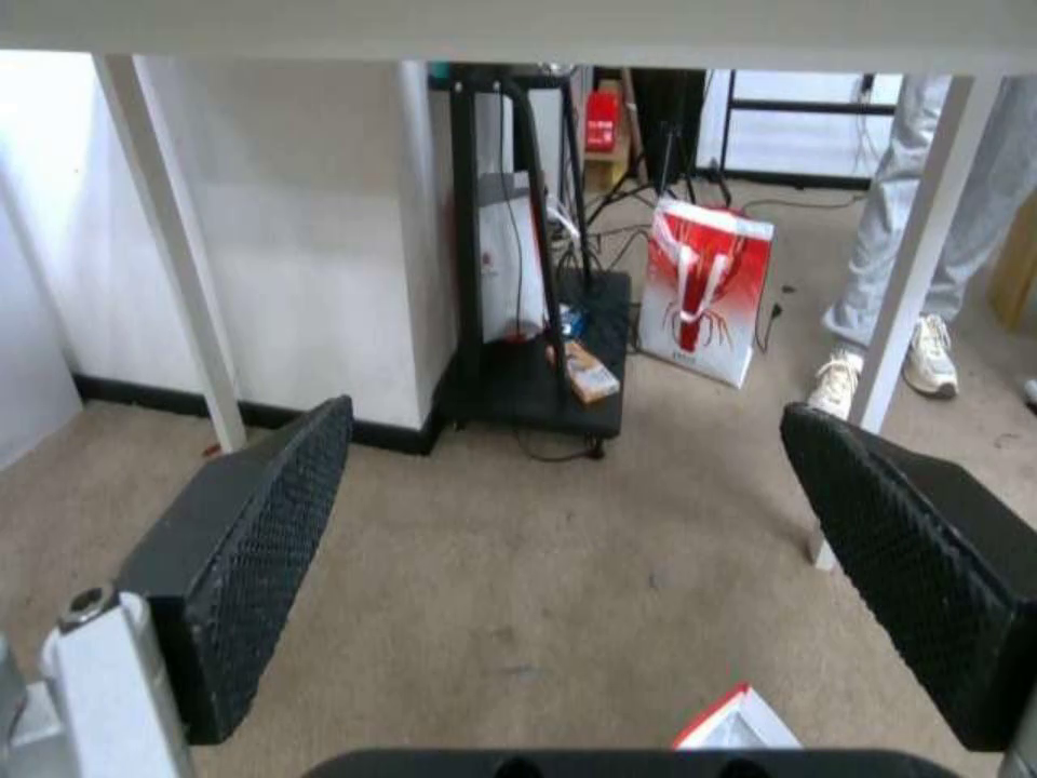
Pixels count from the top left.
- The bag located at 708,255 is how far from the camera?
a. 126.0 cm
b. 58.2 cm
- a
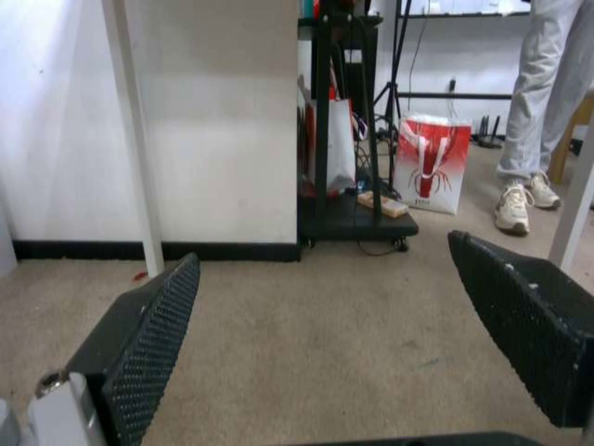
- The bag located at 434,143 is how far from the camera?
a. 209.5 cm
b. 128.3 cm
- b
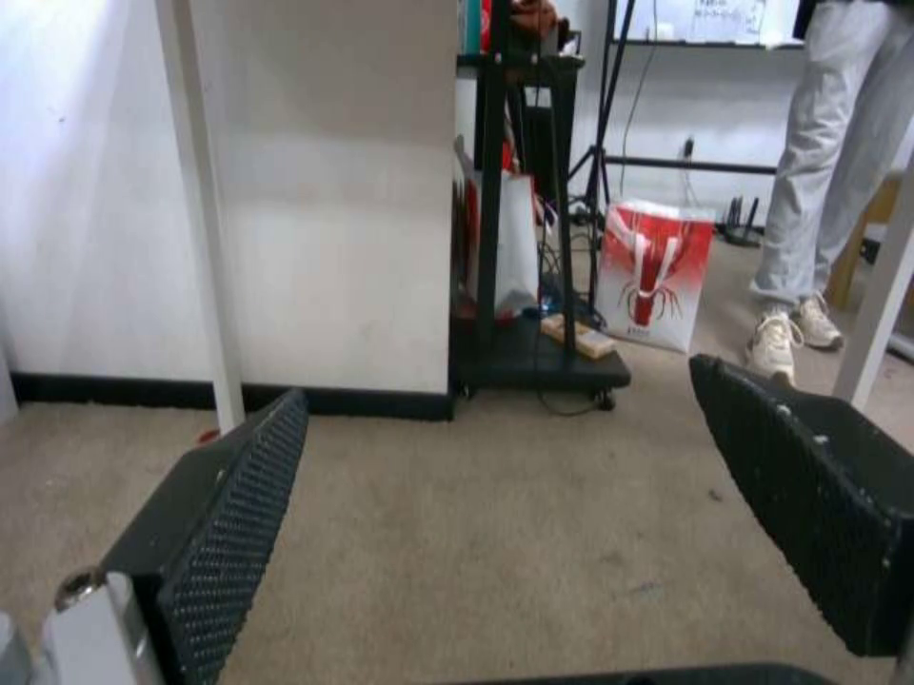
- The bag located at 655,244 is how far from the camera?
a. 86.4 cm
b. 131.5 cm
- b
